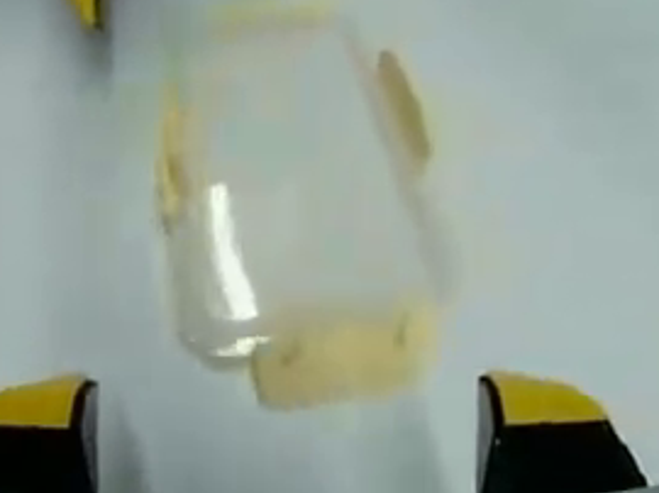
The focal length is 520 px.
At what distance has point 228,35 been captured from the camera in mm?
255

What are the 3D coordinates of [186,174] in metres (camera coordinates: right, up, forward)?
(-0.060, 0.029, 0.211)

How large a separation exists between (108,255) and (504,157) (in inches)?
7.29

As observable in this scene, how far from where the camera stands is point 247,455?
0.168 m

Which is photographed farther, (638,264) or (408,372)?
(638,264)

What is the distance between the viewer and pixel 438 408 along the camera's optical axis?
7.21 inches

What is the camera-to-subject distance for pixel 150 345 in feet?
0.589

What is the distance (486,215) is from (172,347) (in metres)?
0.142

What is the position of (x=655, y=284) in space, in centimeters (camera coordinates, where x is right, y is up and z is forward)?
(15.9, -2.7, 21.8)

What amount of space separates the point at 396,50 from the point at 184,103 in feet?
0.390

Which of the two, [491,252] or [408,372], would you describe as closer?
[408,372]

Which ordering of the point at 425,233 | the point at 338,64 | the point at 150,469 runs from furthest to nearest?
the point at 338,64, the point at 425,233, the point at 150,469

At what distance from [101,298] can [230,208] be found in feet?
0.211

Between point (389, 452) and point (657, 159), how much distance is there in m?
0.221

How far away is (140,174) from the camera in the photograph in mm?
210

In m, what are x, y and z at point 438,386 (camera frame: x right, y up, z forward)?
(0.041, -0.054, 0.187)

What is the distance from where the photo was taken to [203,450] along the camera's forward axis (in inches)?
6.55

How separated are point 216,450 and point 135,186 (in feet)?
0.371

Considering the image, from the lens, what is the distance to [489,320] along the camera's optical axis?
20.2cm

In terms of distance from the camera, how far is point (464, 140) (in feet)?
0.793

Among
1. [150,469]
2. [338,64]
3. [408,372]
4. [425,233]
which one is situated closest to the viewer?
[150,469]

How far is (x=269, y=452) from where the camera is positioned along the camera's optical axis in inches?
6.67
